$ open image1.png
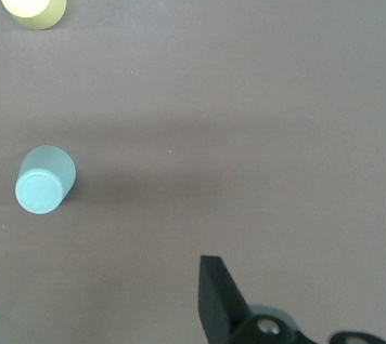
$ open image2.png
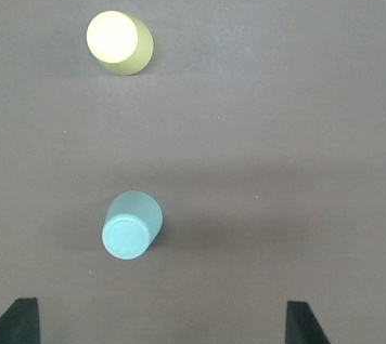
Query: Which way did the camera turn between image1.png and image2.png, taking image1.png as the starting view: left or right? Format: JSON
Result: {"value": "left"}
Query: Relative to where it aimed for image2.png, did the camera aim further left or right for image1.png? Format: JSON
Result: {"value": "right"}
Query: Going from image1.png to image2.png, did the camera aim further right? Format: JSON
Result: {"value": "no"}
